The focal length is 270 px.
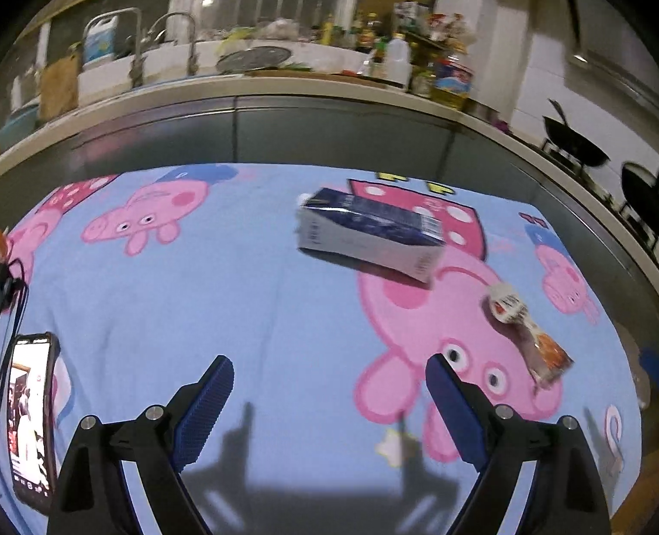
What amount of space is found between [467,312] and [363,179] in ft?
0.819

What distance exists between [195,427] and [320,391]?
101 mm

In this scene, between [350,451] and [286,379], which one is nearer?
[350,451]

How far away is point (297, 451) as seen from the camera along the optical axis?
0.129 metres

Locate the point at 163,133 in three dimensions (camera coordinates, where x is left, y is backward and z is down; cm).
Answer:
(37.3, -45.9, -31.1)

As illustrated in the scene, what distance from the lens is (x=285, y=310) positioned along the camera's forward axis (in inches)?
7.88

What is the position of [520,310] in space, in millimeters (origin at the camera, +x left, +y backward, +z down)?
(-201, -223, 41)

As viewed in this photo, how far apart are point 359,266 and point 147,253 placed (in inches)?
8.35

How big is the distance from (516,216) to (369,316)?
404mm

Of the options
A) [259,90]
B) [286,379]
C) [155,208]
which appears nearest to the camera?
[286,379]

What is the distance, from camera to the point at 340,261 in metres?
0.245

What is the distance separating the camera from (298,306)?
8.06 inches

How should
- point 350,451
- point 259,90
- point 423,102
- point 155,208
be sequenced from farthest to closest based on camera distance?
1. point 423,102
2. point 259,90
3. point 155,208
4. point 350,451

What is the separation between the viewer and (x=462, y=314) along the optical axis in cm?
22.1

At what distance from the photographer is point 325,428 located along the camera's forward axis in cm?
14.2

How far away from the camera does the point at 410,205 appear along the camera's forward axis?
345mm

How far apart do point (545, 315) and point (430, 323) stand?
0.590 feet

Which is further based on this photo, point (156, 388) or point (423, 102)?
point (423, 102)

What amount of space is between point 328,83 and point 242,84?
0.215 meters

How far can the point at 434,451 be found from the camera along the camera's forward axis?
135 mm

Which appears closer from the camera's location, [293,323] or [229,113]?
[293,323]

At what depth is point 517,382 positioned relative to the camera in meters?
0.175

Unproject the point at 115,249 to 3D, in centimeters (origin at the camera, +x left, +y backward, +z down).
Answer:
(23.0, -21.6, -2.4)
